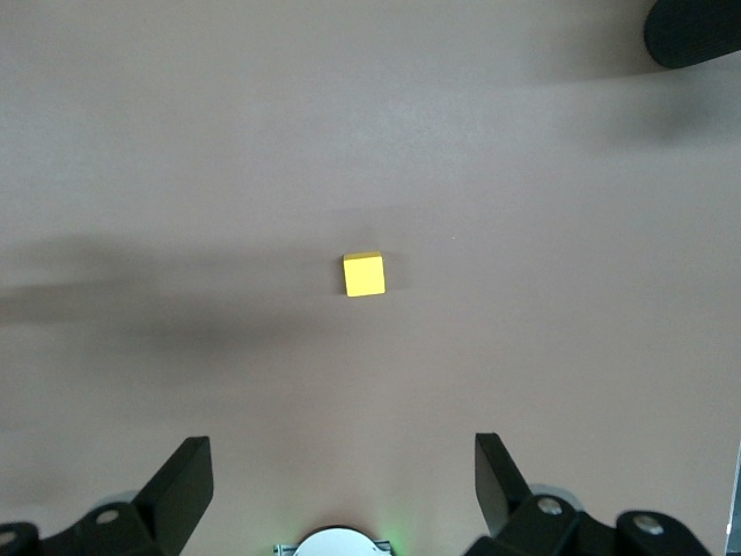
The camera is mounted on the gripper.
Q: How far does the hand need to go straight ahead to be even with the block? No need to be exact. Tell me briefly.
A: Something like 16 inches.
Q: Would the tool's pointing direction hit within 2 inches of the block?
A: yes
